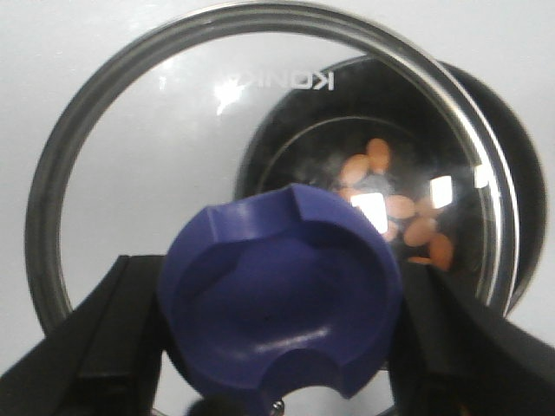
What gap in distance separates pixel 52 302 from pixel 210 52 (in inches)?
8.98

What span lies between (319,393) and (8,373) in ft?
0.882

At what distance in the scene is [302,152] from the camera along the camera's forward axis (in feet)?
1.004

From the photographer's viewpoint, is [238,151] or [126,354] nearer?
[126,354]

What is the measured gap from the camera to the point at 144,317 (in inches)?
3.48

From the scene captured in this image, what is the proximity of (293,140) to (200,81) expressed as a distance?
0.281ft

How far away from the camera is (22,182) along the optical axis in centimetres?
30.7

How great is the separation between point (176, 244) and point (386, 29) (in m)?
0.118

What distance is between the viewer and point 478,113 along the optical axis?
0.550 feet

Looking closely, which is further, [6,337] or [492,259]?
[6,337]

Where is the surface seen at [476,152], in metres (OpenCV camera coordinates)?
(0.079, -0.015, 0.172)

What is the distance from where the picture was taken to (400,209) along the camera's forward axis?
0.309 meters

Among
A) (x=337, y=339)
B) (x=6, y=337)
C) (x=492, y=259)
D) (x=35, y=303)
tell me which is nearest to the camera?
(x=337, y=339)

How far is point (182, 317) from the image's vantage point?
9.1 centimetres

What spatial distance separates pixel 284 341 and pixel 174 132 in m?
0.247

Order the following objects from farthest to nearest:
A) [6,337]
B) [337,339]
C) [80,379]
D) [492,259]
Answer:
1. [6,337]
2. [492,259]
3. [337,339]
4. [80,379]

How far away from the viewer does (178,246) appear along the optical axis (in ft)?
0.289

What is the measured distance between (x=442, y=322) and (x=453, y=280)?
11 mm

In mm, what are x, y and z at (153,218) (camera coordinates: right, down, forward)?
(-90, 21, 310)

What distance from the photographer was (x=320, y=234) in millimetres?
87

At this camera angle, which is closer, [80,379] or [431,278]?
[80,379]

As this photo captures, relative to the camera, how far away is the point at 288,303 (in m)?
0.096

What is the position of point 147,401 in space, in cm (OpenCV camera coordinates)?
(-2.7, 4.4, 8.9)
